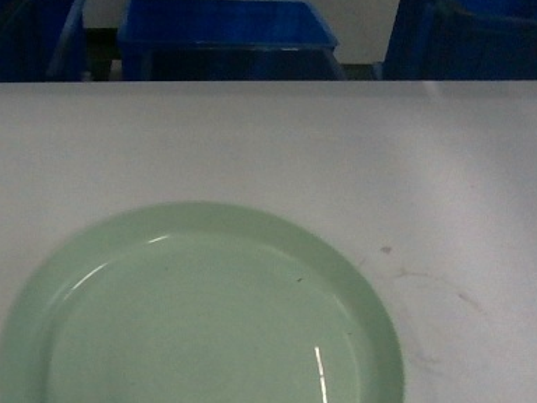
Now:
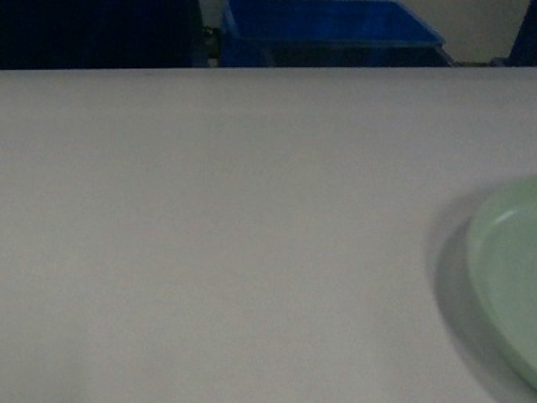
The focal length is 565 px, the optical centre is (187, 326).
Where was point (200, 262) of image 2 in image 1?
out of view
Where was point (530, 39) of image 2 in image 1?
[400, 45]
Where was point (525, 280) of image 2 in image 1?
[120, 323]
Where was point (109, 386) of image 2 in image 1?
out of view
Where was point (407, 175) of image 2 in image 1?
[60, 202]
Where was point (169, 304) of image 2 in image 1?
out of view
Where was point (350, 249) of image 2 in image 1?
out of view
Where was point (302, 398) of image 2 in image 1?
out of view
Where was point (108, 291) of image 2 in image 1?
out of view
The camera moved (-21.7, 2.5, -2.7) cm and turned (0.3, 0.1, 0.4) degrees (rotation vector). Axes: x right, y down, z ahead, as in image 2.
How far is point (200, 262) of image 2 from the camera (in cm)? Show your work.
In image 1: out of view, so can't triangulate
Estimated depth ≈ 31.0 cm
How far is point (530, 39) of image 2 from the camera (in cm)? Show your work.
In image 1: (400, 45)
Lens distortion: small
Corrected for the turn = (400, 45) rotated by (-0.3, -0.1, -0.4) degrees = (396, 47)
Disparity in x = 396 - 530 = -134 px
Pixels from centre = 396 - 187 = 209 px
Depth = (focal length · move right - pixels from centre · move ahead) / disparity = (565 · (-21.7) - 209 · (-2.7)) / (-134) = (-12260.5 - (-564.3)) / (-134) = -11696.2 / (-134) = 87.3 cm
